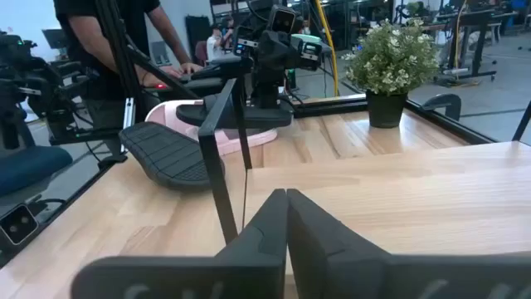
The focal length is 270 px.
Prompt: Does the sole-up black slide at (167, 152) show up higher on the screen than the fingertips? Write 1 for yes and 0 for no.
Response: 1.

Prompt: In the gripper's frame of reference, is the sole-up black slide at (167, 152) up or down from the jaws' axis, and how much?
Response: Down 112mm.

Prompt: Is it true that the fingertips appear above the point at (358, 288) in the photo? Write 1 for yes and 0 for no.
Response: 1.

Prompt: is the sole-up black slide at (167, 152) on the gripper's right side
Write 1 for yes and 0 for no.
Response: 0

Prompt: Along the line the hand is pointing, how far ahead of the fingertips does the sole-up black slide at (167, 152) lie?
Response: About 343mm.

